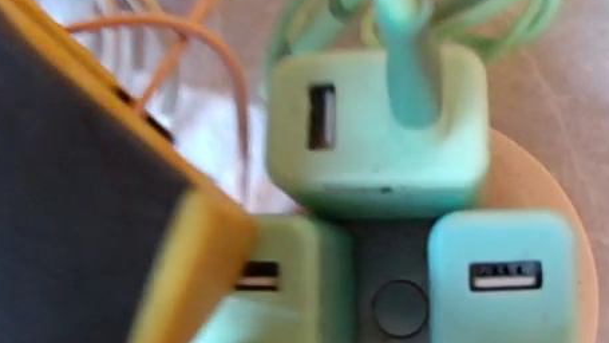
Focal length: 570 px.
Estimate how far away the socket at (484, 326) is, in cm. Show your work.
Physical span ~ 2.4 cm
Edges: (430, 328), (576, 323)
Span in pixels = sqrt((576 - 430)**2 + (328 - 323)**2) = 146 px
Distance = focal length * physical span / span in pixels = 570 * 2.4 / 146 = 9.4 cm
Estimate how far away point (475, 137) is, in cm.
9.2
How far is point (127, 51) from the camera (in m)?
0.183
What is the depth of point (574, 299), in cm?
8.7
